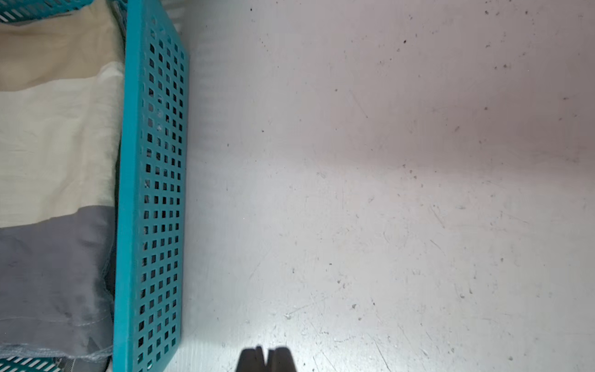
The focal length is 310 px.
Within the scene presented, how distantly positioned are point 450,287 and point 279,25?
0.247 m

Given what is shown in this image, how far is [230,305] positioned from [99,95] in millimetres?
197

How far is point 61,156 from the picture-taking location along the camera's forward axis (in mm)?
242

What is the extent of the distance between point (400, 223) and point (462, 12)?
15.7 cm

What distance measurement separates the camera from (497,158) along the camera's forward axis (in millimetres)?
231

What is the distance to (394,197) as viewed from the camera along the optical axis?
0.246m

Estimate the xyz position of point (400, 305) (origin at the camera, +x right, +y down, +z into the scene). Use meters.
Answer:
(0.077, 0.085, 0.239)

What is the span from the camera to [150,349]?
22.7 centimetres

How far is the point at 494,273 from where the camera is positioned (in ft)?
0.741

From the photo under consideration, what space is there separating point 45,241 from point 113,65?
5.76 inches

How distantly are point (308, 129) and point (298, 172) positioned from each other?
3.6 cm

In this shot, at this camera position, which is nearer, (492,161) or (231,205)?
(492,161)

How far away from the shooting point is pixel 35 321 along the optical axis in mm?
235

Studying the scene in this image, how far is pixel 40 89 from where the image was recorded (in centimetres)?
25.1

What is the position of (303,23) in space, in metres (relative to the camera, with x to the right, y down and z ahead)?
(0.004, -0.134, 0.277)

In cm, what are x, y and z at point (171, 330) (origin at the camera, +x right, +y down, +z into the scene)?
(-11.2, 11.9, 26.1)

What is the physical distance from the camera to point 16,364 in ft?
0.887

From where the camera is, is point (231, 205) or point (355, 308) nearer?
point (355, 308)

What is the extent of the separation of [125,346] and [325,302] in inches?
5.81

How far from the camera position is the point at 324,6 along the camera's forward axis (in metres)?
0.273

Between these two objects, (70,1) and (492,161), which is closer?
(492,161)
